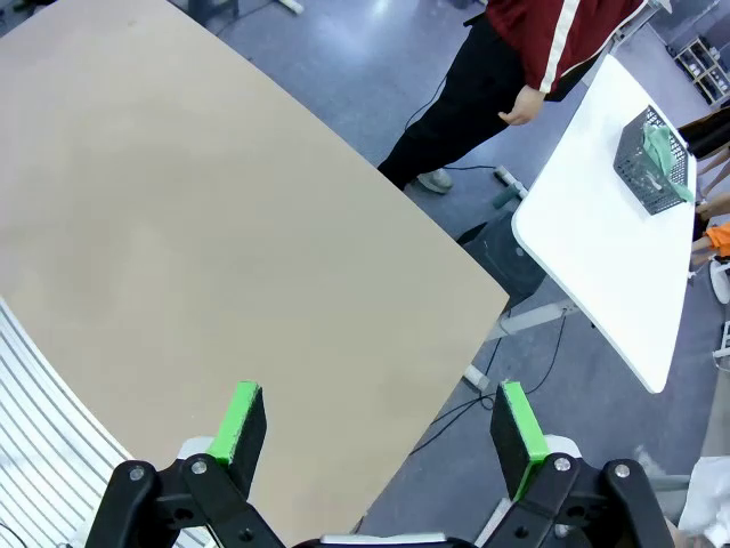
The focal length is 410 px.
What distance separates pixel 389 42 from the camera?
211.3cm

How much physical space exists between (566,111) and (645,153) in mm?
1930

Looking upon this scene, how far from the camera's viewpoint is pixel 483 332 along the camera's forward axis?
68.3cm

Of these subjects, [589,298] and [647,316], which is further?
[647,316]

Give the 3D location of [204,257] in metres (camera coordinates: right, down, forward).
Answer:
(-0.236, -0.034, 0.569)

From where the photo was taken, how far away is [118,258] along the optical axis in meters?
0.52

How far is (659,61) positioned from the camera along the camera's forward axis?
4.05 meters

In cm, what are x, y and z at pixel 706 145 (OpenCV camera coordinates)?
(151.5, -60.4, 131.2)

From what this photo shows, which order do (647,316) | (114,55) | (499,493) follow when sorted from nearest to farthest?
(114,55), (647,316), (499,493)

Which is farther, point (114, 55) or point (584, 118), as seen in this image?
point (584, 118)

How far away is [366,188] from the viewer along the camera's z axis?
69.3cm

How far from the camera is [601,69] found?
1.19m

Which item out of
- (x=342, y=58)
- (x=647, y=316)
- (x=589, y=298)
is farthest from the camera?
(x=342, y=58)

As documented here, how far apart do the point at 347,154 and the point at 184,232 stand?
310 millimetres

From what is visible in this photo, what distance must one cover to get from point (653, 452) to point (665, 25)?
676.9cm

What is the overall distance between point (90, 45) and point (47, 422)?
0.72 metres

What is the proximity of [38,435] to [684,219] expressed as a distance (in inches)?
71.40

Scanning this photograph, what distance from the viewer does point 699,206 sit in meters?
2.62

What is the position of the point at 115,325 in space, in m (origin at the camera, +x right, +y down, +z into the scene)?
(-0.349, 0.062, 0.498)

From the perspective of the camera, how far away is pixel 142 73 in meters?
0.62

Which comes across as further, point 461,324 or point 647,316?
point 647,316

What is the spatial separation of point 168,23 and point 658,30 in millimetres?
7627

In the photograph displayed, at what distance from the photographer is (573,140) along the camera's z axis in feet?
3.16
